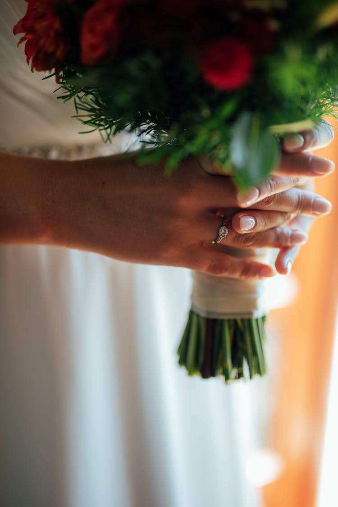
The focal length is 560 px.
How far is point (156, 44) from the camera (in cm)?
37.8
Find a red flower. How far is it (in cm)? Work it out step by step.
Pixel: (226, 64)
Edges: (219, 89), (234, 38)
Size in the image = sqrt((234 - 219)**2 + (89 - 38)**2) = 53 px
Physical size ~ 3.4 cm
Distance from the camera = focal length * physical size / size in the image = 560 * 3.4 / 53 = 35.9 cm
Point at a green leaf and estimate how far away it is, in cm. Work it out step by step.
Pixel: (252, 151)
Edges: (248, 112), (253, 185)
Size in the image = sqrt((253 - 248)**2 + (185 - 112)**2) = 73 px
Physical size ~ 4.8 cm
Distance from the camera = focal length * physical size / size in the image = 560 * 4.8 / 73 = 36.8 cm
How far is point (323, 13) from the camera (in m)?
0.360
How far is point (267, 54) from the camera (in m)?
0.366
